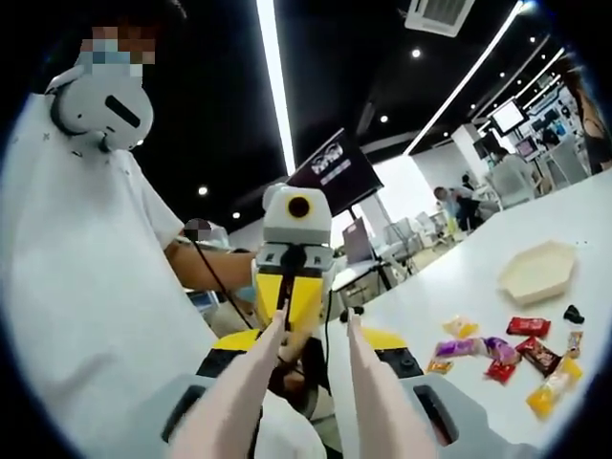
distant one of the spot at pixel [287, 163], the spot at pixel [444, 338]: the spot at pixel [287, 163]
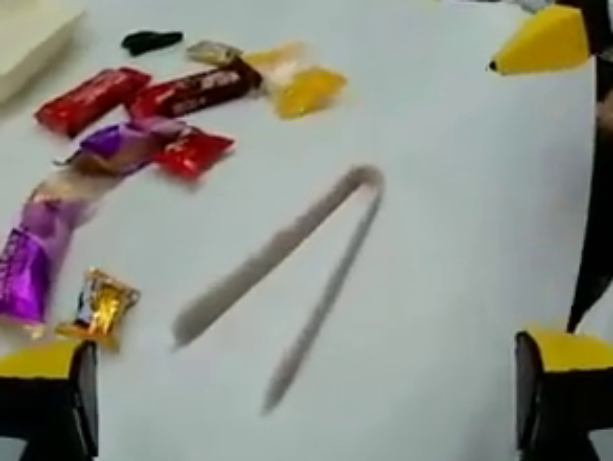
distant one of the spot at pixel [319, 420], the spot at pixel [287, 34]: the spot at pixel [287, 34]
